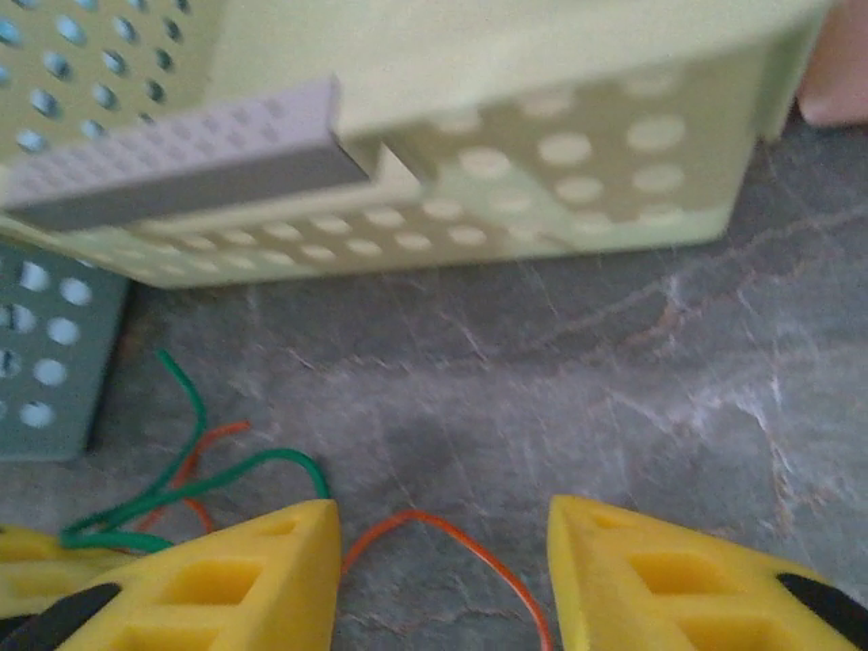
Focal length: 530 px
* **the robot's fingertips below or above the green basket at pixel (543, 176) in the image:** below
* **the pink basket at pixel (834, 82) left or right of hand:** right
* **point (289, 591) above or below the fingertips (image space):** below
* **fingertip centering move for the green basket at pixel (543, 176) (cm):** right by 1.9; up by 5.4
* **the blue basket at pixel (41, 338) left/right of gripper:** left
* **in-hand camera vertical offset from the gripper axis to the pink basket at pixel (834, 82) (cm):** up by 6.9
